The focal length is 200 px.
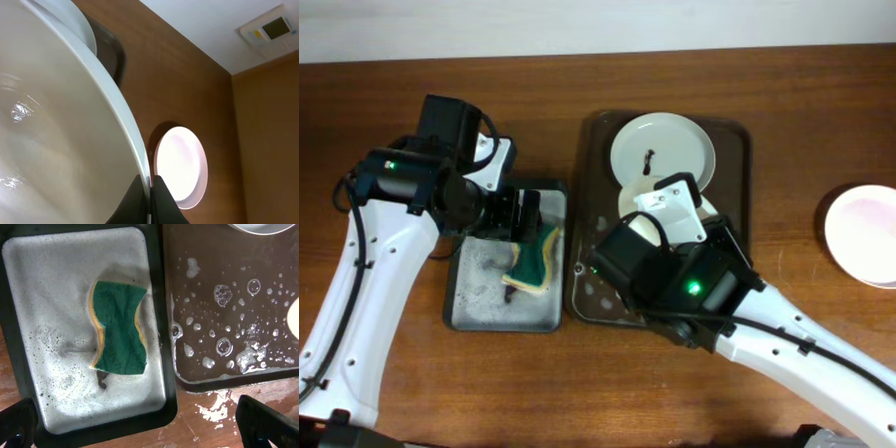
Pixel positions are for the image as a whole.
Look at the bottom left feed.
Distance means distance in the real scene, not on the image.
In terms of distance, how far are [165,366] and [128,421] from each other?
94 millimetres

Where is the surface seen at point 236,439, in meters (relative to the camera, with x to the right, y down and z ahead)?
(0.152, 0.180, 0.358)

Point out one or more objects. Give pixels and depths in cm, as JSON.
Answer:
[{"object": "sponge", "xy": [119, 326], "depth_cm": 26.4}]

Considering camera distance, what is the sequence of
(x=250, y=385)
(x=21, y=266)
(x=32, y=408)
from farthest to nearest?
(x=250, y=385)
(x=21, y=266)
(x=32, y=408)

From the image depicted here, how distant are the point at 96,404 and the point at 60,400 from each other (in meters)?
0.050

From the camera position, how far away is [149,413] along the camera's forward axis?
11.68 inches

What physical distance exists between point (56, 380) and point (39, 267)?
0.147 m

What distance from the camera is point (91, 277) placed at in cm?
25.7

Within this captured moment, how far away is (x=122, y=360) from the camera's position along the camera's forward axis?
0.886ft

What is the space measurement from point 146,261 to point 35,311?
158 millimetres

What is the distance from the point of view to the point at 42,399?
0.861 feet

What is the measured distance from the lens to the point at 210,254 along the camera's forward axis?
0.294m

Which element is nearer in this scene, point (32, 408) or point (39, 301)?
point (32, 408)

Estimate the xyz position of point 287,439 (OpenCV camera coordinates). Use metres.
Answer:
(0.044, 0.034, 0.067)

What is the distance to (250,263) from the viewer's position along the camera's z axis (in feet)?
1.020

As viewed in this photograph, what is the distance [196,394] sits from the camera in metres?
0.324

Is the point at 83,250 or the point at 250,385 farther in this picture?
the point at 250,385

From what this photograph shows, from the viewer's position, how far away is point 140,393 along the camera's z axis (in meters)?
0.294
